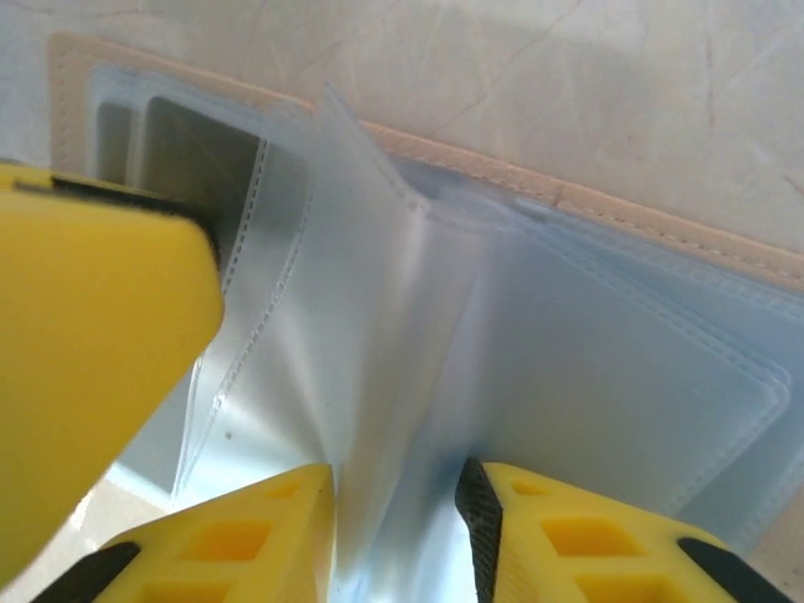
If a tool must reach the yellow block seen at (88, 327) from the side facing the raised sleeve seen at (364, 289), is that right or left, from the camera's view? Format: JSON

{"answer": "right"}

Within the frame, could more equal-width items be lined up side by side to the left of the yellow block seen at (88, 327) than to its right? Format: JSON

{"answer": "no"}

If this image were projected onto a see-through screen, is the holder seen at (653, 226) on the left or right for viewers on the projector's side? Format: JSON

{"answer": "right"}

